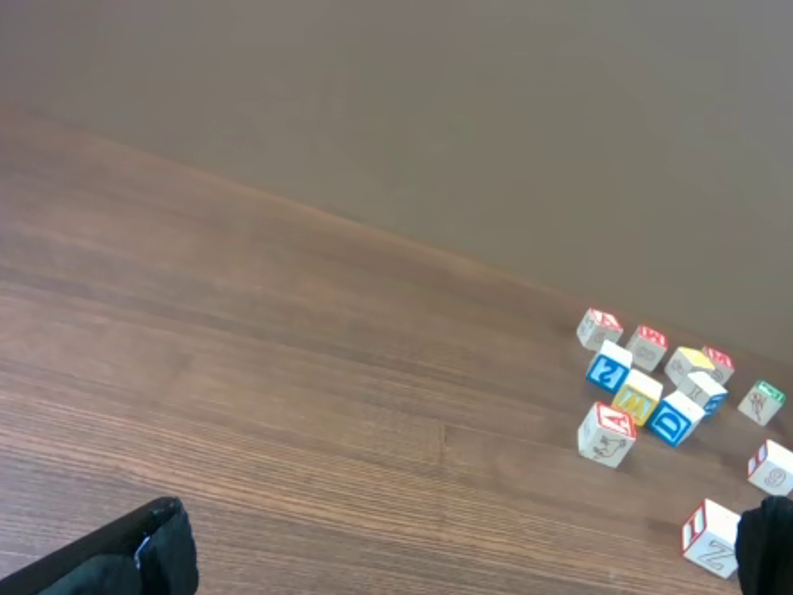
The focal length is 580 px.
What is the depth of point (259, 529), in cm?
27.3
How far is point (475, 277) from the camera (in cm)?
60.2
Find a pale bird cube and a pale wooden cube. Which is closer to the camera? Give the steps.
Pale bird cube: pixel (608, 435), depth ~ 41.4 cm
Pale wooden cube: pixel (601, 327), depth ~ 55.4 cm
Comparison: 41.4 < 55.4
Closer: pale bird cube
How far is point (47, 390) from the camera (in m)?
0.292
